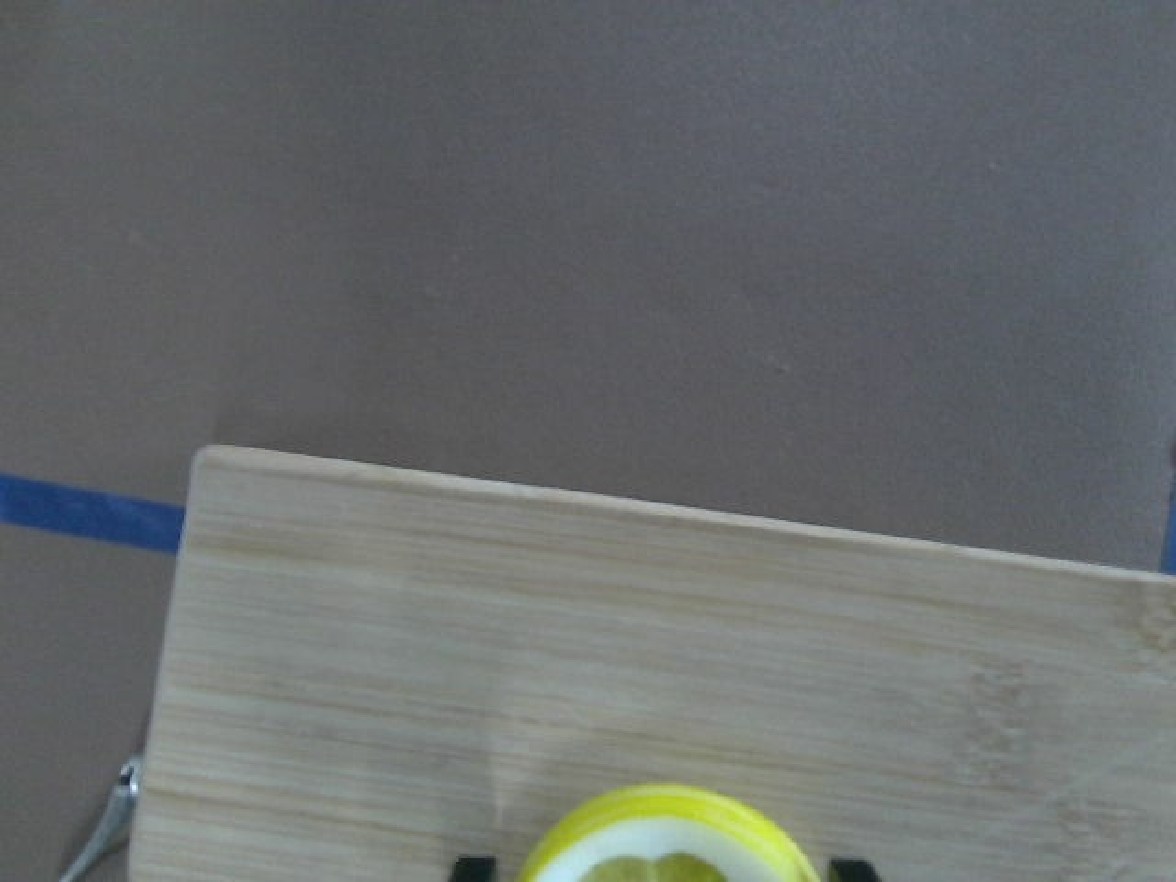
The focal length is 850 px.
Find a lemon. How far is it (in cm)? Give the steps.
Pixel: (667, 836)
Opposite edges: (546, 833), (787, 833)
Span in the image = 787 - 546 = 241 px
Physical span ≈ 4.3 cm
Depth = focal length * physical span / span in the image = 850 * 4.3 / 241 = 15.2 cm
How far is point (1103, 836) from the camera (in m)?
0.155
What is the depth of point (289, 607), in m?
0.162
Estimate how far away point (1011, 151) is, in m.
0.181
